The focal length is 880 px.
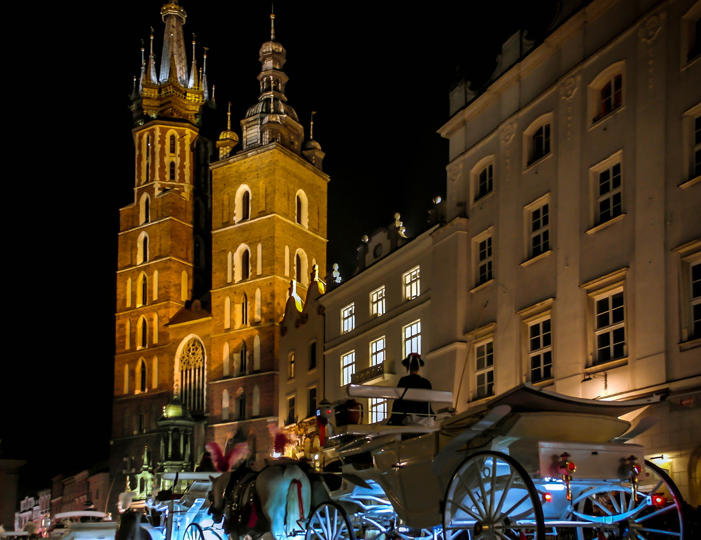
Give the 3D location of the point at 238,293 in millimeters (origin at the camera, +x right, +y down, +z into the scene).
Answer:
(-7195, 1516, 56347)

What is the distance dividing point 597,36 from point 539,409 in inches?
600

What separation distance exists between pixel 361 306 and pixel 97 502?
43.1 meters

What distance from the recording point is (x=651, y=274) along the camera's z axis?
17.9 metres

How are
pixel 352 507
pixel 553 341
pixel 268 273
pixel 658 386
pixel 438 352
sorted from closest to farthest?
pixel 352 507, pixel 658 386, pixel 553 341, pixel 438 352, pixel 268 273

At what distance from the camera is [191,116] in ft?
237

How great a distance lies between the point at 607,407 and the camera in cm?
840

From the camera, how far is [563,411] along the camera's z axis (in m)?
8.15

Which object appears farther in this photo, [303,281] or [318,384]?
[303,281]

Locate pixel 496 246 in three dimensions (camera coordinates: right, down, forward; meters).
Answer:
(3.92, -0.62, 23.76)

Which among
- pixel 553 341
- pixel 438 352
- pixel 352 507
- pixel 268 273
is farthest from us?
pixel 268 273

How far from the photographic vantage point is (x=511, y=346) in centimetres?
2223

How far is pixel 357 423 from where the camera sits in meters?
11.0

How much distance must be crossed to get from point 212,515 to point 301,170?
47296 mm

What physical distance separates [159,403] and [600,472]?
55.4 meters

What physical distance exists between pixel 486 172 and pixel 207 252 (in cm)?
4576

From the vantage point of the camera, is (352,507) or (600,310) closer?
(352,507)

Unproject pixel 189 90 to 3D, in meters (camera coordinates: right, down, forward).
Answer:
(-13.58, -15.11, 73.65)

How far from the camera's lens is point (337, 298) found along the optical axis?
35.2 m

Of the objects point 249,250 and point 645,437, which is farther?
point 249,250

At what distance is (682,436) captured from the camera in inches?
664

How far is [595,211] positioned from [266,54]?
143ft

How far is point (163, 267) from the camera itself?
63.8m
